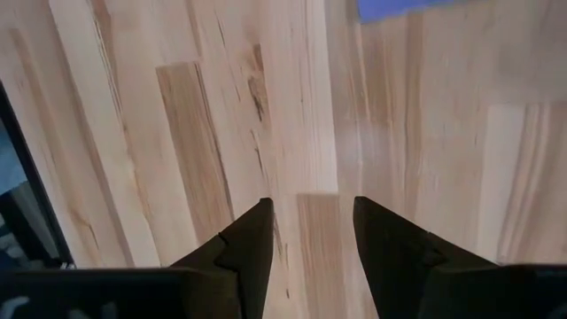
Q: between point (x=328, y=142) and point (x=376, y=41) which is further from camera
A: point (x=328, y=142)
Q: What's the range from the camera to point (x=275, y=36)?
A: 184 mm
Q: Tell me how far it is between point (x=362, y=182) and point (x=275, y=36).
A: 112 mm
Q: How far would I have to move to get from point (x=178, y=31) to point (x=291, y=242) in a straight line?
A: 177 mm
Q: point (x=362, y=182) further than 100 mm from cam
Answer yes or no.
A: yes
